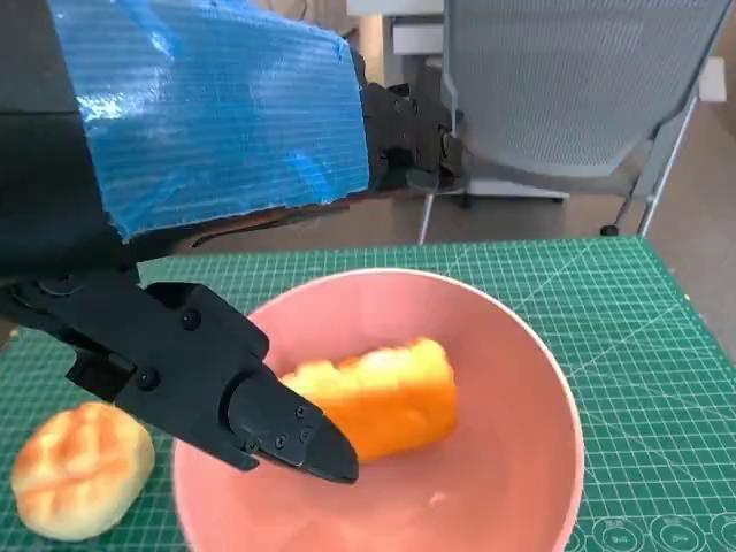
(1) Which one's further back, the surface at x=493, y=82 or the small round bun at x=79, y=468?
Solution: the surface at x=493, y=82
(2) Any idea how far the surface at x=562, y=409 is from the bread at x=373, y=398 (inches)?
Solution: approximately 3.9 inches
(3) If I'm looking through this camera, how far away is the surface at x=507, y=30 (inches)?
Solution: approximately 32.6 inches
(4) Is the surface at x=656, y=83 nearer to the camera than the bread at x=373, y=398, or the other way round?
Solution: the bread at x=373, y=398
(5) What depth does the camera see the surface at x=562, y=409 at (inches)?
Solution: approximately 9.3 inches
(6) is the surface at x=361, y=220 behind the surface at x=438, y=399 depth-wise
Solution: yes
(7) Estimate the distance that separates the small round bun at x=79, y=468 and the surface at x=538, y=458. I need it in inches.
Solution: approximately 10.5 inches
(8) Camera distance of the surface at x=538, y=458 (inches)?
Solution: approximately 9.5 inches
